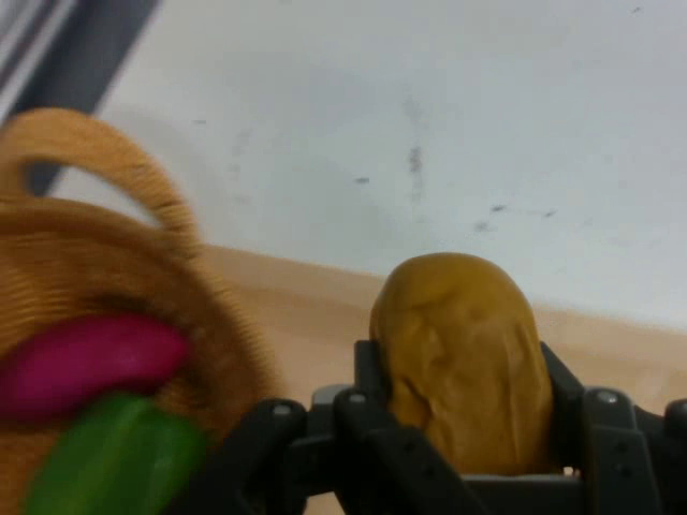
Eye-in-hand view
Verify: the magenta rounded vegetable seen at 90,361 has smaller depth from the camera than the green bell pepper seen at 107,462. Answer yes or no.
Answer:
no
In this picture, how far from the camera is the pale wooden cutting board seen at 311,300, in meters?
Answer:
approximately 0.363 meters
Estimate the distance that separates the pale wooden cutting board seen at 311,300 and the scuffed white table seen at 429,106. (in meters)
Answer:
approximately 0.148 meters
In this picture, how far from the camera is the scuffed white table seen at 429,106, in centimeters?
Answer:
approximately 41.2 centimeters
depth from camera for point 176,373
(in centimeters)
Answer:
approximately 33.1 centimeters
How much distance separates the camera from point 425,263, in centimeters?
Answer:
approximately 17.2 centimeters
